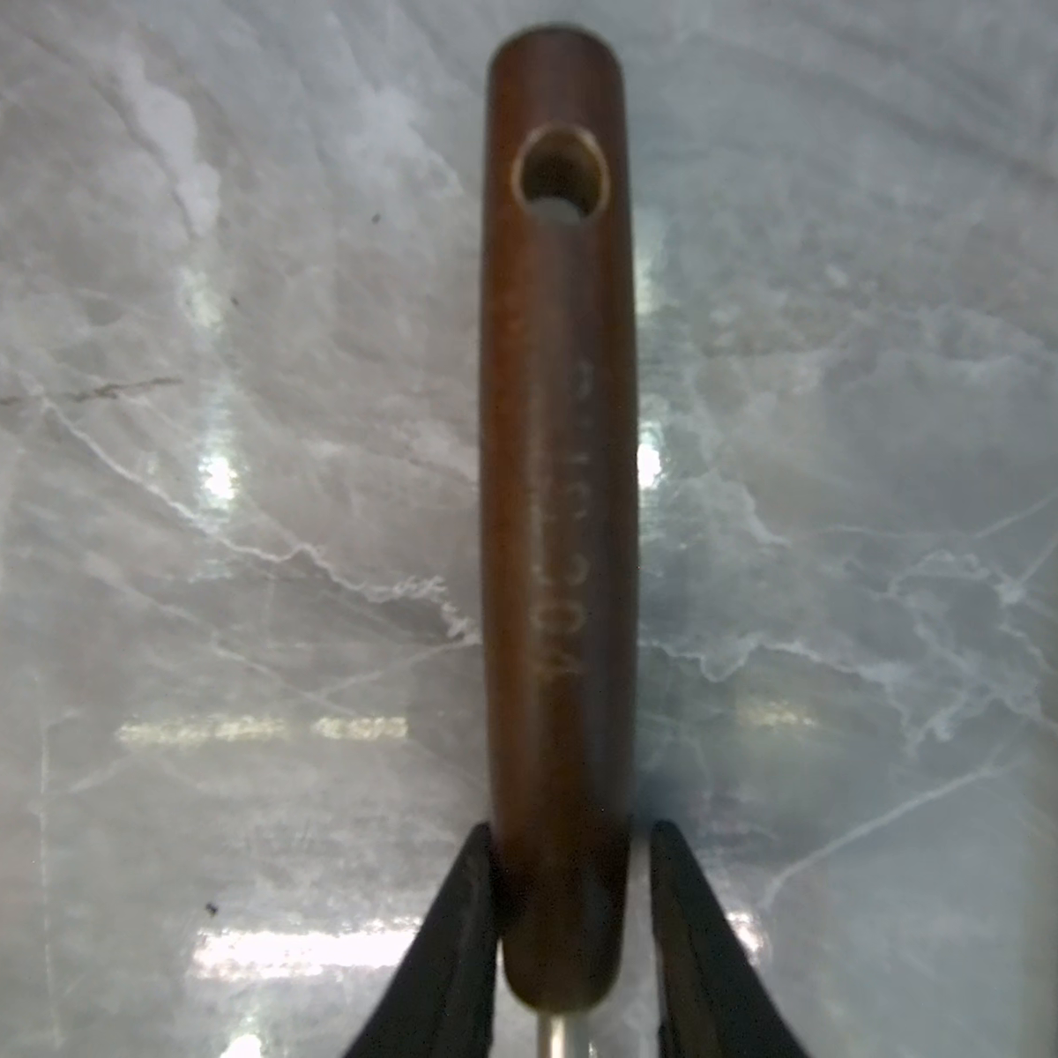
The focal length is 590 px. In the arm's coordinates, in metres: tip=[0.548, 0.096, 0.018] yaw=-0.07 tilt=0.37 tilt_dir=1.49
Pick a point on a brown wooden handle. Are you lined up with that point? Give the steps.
Brown wooden handle: at (562, 872)
Spot straight below the gripper: (581, 855)
Gap right in the picture ≈ -0.003 m
Gap up in the picture ≈ 0.009 m, ignoring height (the point only appears below the landing spot because of the viewpoint)
Picture right, in the arm's axes = (cos(yaw), sin(yaw)) = (cos(-0.07), sin(-0.07)) = (0.998, -0.070)
Picture up, in the arm's axes = (-sin(yaw), cos(yaw)) = (0.070, 0.998)
Move = gap right * picture right + gap up * picture up = -0.003 * (0.998, -0.070) + 0.009 * (0.070, 0.998) = (-0.002, 0.009) m
Goal = tip + move = (0.548, 0.096) + (-0.002, 0.009) = (0.546, 0.105) m
Distance to move = sqrt((-0.002)^2 + 0.009^2) = 0.009 m
Lined up (within 0.02 m)? 0.009 < 0.02, so yes
